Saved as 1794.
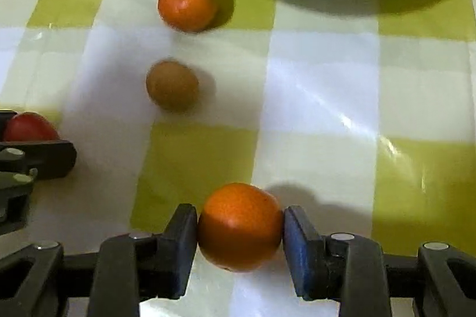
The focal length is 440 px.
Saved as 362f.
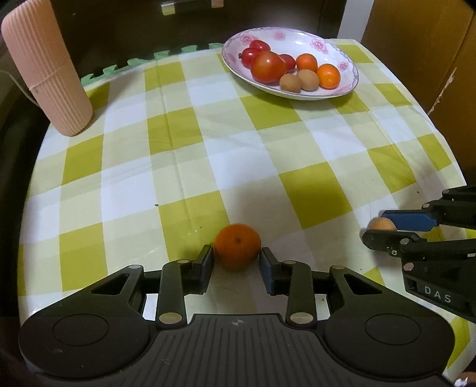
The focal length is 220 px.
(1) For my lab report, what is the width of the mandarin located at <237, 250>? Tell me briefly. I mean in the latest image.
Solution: The mandarin located at <237, 250> is approximately 32 millimetres in width.
